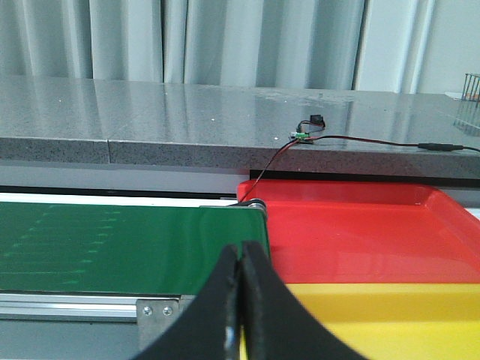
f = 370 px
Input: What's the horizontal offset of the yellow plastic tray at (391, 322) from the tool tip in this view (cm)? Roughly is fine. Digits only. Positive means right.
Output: 14
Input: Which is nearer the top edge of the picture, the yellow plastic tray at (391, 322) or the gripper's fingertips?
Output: the gripper's fingertips
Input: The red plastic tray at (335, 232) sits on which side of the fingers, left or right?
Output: right
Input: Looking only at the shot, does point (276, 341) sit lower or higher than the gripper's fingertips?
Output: lower
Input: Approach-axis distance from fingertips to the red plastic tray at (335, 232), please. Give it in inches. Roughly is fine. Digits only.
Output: 14
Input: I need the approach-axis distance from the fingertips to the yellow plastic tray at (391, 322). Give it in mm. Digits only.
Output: 189
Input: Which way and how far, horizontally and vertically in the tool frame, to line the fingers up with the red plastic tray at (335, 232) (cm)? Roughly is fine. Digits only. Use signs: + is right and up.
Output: 13, -19
